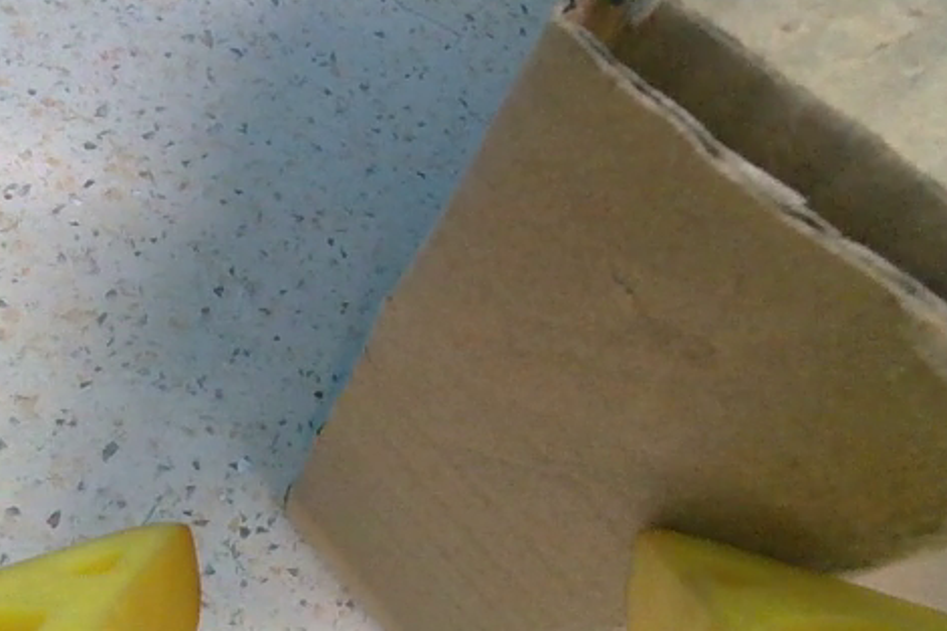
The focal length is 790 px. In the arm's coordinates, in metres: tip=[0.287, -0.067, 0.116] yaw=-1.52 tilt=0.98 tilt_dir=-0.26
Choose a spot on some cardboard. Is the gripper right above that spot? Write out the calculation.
Cardboard: at (720, 295)
Going straight down, the gripper lands at: (224, 608)
Error right in the image ≈ 0.008 m
Error up in the image ≈ 0.019 m
Image right, in the arm's axes = (cos(yaw), sin(yaw)) = (cos(-1.52), sin(-1.52)) = (0.051, -0.999)
Image up, in the arm's axes = (-sin(yaw), cos(yaw)) = (0.999, 0.051)
Move = error right × image right + error up × image up = 0.008 × (0.051, -0.999) + 0.019 × (0.999, 0.051) = (0.019, -0.007) m
Goal = tip + move = (0.287, -0.067) + (0.019, -0.007) = (0.306, -0.074) m
Length of the move = √(0.019² + (-0.007)²) = 0.02025 m
Lined up (within 0.02 m)? 0.02025 ≥ 0.02, so no
